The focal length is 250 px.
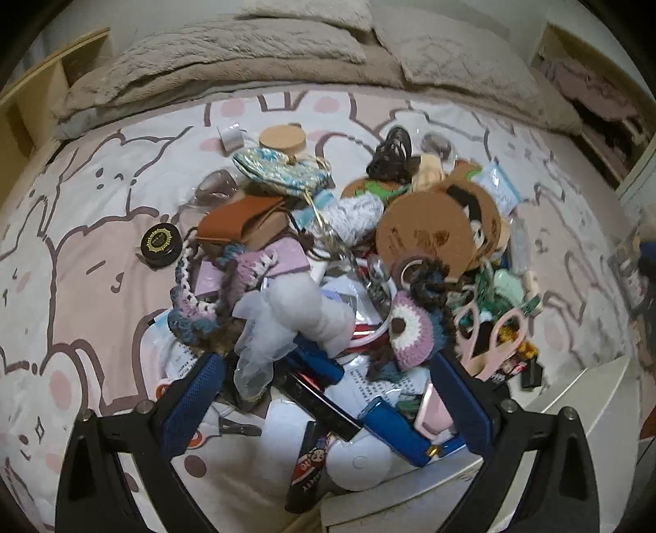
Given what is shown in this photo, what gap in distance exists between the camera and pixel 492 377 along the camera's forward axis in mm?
190

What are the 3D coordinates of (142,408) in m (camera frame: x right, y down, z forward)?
(-0.063, 0.043, 0.061)

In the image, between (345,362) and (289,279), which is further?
(345,362)

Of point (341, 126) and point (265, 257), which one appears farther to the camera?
point (341, 126)

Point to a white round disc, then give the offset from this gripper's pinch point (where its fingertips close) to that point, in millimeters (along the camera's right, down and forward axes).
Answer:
(357, 463), offset (25, 106, 27)

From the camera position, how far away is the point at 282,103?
379 mm

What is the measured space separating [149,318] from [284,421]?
0.16 metres

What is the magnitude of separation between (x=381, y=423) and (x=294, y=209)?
8.55 inches

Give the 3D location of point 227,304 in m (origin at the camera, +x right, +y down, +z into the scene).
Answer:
(-0.063, 0.015, 0.153)

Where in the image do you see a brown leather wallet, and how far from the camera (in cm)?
(242, 221), 19.9 cm

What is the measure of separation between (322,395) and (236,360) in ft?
0.23

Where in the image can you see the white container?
(605, 425)

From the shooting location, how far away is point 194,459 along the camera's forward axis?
0.15 metres

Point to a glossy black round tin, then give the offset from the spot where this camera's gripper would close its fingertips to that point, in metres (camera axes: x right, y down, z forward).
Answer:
[161, 242], offset (-0.179, -0.078, 0.100)

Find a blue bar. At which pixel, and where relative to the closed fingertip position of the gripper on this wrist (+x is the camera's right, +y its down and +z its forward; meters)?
(394, 421), offset (0.051, 0.069, 0.032)

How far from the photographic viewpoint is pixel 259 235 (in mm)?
219

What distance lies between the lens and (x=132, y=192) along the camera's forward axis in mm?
263

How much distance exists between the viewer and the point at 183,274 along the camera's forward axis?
19.8cm

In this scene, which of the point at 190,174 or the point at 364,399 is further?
the point at 190,174

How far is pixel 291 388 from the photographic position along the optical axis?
0.18 meters

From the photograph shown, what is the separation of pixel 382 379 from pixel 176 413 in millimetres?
151

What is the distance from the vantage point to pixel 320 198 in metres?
0.27
